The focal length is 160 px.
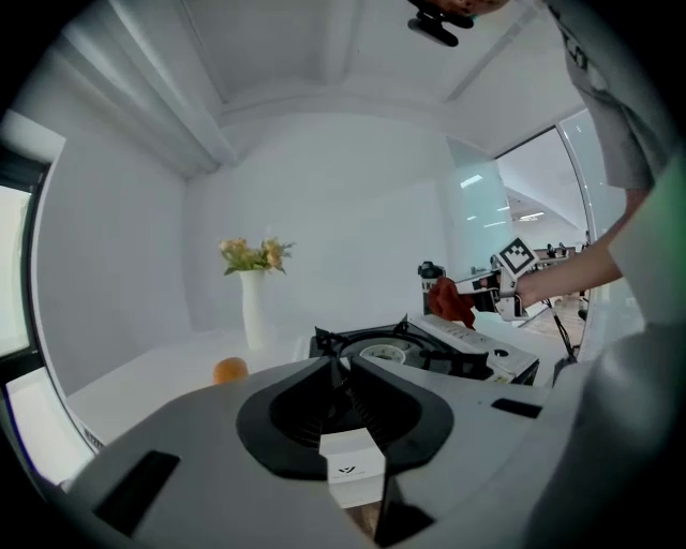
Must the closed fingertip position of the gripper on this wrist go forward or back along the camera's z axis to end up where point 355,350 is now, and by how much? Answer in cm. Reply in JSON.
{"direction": "forward", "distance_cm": 14.5}

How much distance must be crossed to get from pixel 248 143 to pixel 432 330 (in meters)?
1.70

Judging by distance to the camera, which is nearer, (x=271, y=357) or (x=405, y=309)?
(x=271, y=357)

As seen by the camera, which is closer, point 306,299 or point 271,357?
point 271,357

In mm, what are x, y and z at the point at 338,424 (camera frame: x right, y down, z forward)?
(-3, 141, 124)

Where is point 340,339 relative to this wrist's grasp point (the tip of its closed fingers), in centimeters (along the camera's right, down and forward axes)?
(-0.9, 5.8, 17.0)

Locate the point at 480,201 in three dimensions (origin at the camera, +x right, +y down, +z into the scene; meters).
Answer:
(1.446, -0.789, 1.283)

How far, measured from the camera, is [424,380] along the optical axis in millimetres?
66

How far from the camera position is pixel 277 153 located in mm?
1039

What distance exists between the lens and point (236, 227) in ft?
3.38

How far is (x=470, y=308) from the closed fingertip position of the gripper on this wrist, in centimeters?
33.5

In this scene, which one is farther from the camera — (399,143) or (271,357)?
(399,143)

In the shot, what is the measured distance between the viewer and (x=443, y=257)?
1.24 meters

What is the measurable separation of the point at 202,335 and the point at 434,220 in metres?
1.69

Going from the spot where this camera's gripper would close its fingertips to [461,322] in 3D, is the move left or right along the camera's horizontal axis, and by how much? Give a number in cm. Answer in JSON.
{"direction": "right", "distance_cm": 26.4}

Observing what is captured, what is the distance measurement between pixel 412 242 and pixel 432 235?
0.22 m

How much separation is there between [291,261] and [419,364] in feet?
3.38

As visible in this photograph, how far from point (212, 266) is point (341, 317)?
102.8cm

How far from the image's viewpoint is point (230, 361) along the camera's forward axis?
0.26 meters

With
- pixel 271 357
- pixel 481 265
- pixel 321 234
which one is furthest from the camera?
pixel 481 265

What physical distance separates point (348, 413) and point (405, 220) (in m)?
1.29

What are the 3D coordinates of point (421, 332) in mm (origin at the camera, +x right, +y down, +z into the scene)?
(153, 106, 280)

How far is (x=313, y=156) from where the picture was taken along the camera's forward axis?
3.513 feet

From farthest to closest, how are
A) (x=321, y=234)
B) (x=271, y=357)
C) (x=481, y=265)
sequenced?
1. (x=481, y=265)
2. (x=321, y=234)
3. (x=271, y=357)

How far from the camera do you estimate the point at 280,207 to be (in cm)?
106.2

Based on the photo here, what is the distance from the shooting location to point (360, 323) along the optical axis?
45.40 inches

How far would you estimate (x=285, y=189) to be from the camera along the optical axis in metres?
1.06
